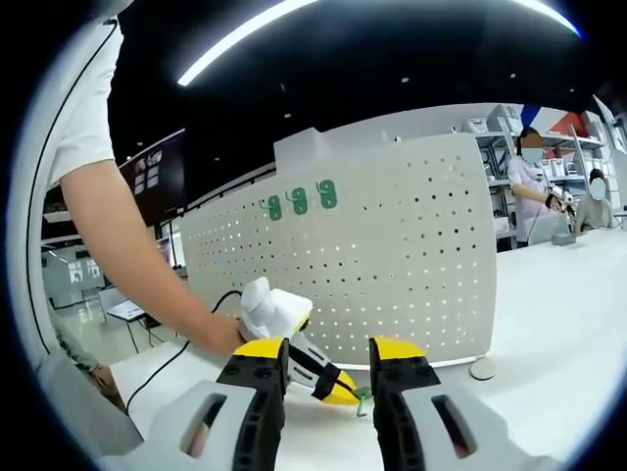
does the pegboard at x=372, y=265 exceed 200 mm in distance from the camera Yep.
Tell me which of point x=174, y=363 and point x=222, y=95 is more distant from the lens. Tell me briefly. I think point x=222, y=95.
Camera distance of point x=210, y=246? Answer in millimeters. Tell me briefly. It's roughly 446 mm from the lens.
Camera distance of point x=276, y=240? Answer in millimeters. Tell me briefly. Somewhere near 365 mm.
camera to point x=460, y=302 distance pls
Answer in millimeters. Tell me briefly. Depth: 255 mm.
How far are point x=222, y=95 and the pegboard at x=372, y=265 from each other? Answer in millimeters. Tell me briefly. I get 2700 mm.
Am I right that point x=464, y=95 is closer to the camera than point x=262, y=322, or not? Nope.
